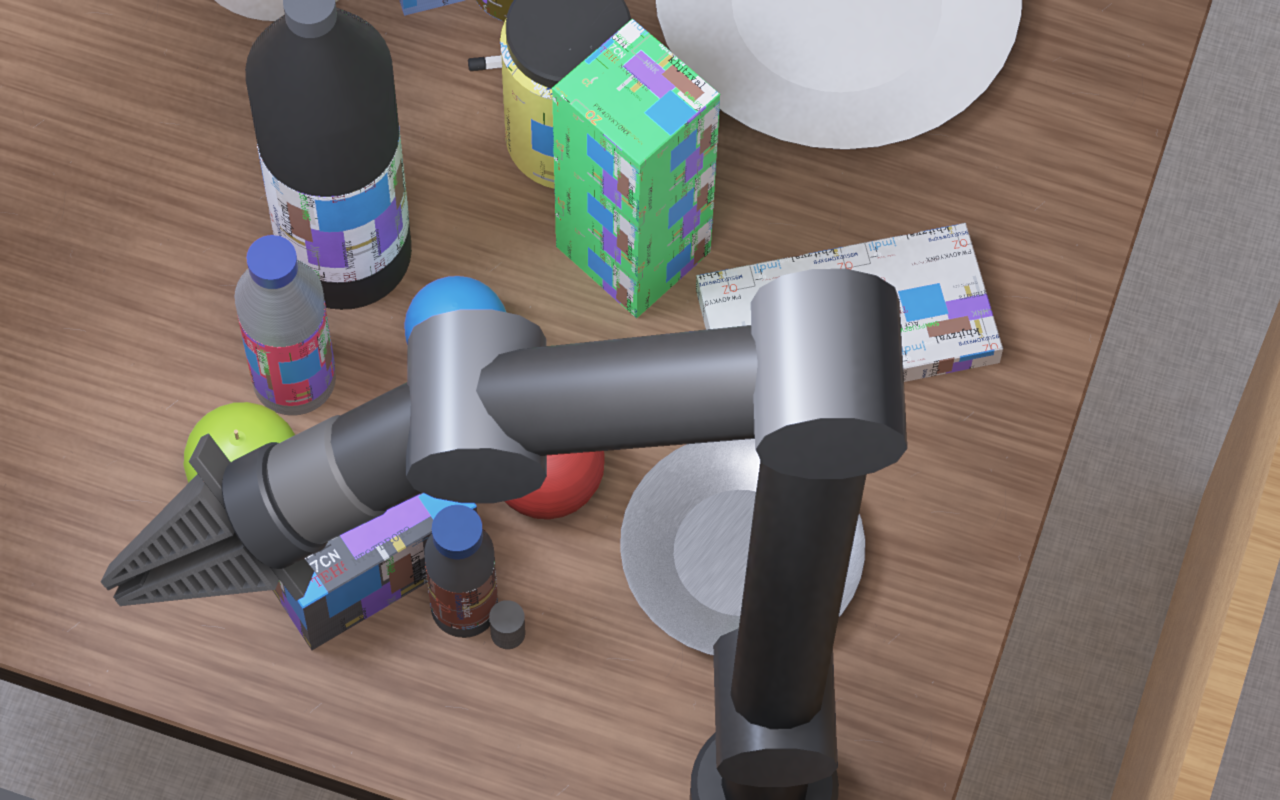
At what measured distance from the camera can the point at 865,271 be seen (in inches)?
89.48

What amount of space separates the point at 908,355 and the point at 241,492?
632 mm

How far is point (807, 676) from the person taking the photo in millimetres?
1878

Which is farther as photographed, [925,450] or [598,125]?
[925,450]

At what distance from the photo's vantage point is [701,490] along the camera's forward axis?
2.22 metres

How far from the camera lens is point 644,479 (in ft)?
7.26

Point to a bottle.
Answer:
(460, 572)

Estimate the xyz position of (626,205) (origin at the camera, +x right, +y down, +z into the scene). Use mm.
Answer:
(-8, -120, 2155)

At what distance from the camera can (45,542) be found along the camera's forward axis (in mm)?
2211

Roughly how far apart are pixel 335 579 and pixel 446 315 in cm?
45.3

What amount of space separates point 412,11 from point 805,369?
2.900 feet

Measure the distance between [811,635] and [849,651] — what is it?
0.37m

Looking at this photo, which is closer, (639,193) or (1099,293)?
(639,193)

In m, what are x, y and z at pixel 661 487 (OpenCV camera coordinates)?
(0.014, 0.055, 2.216)

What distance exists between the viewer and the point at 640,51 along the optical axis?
2124mm

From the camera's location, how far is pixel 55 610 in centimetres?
219.2

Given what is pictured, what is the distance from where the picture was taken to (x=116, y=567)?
1788mm
